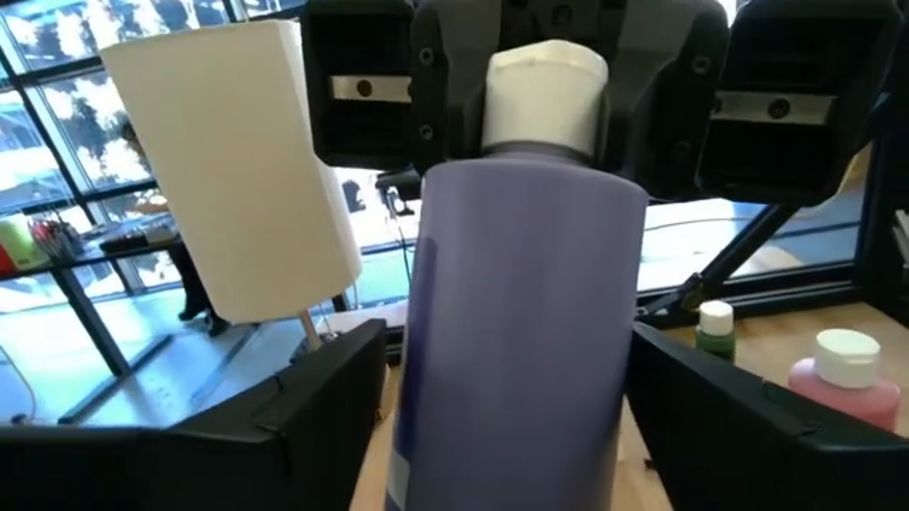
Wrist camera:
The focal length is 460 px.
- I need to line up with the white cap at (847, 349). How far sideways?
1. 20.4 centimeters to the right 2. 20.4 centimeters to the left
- 1
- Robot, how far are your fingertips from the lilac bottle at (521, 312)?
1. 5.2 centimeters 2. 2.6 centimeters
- 2
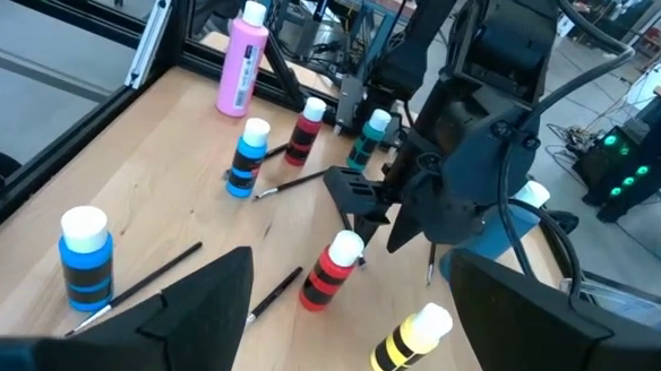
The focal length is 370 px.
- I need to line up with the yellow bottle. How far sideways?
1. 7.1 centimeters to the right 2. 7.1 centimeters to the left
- 1
